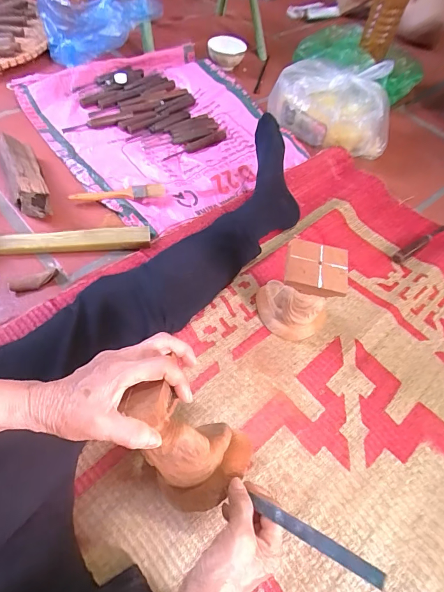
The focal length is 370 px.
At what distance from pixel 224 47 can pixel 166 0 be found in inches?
14.33

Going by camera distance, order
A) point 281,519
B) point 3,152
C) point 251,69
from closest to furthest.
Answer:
point 281,519, point 3,152, point 251,69

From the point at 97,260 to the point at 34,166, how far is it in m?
0.228

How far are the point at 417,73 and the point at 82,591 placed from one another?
4.080 feet

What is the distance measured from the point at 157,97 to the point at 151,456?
83.3 centimetres

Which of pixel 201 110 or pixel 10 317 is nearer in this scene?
pixel 10 317

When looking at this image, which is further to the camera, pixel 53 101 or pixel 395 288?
pixel 53 101

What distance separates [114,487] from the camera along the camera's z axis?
465 mm

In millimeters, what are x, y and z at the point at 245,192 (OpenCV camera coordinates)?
(49, -213, 765)

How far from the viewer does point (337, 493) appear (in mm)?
484

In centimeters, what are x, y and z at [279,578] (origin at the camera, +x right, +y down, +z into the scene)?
(6.7, 32.6, 43.0)

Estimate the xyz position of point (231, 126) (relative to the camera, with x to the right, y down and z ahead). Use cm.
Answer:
(2.2, -39.8, 87.4)

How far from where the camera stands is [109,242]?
2.150 ft

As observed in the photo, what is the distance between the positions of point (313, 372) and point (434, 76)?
1092mm

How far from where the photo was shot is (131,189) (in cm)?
72.5

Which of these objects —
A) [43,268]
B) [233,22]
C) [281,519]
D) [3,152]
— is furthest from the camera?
[233,22]

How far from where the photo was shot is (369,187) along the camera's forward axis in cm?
80.1

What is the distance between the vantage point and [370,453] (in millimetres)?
515

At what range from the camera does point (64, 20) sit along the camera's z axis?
88.2 centimetres

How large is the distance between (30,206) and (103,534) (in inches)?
21.10

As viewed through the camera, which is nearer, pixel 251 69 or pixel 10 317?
pixel 10 317

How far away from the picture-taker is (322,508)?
0.474 meters

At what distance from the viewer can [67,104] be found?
0.859 metres
